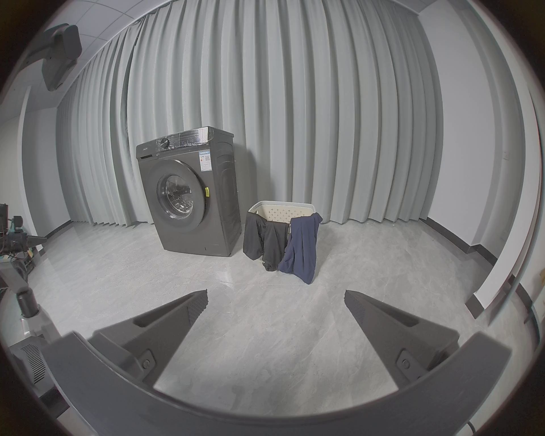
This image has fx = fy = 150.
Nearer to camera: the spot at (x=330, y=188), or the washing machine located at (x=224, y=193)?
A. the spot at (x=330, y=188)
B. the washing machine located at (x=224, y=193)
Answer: B
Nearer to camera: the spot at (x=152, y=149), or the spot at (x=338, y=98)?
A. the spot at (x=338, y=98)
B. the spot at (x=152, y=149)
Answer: B
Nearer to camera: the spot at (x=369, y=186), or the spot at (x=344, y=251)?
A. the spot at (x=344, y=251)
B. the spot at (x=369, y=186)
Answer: A
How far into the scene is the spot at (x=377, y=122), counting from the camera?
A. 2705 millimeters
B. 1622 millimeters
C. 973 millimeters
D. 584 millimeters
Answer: C
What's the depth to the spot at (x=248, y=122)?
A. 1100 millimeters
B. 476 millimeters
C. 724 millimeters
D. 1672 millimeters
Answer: A
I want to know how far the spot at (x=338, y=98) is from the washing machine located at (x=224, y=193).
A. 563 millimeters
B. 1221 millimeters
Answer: B
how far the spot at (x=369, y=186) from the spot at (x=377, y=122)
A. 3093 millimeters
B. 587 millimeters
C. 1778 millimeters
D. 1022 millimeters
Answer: B
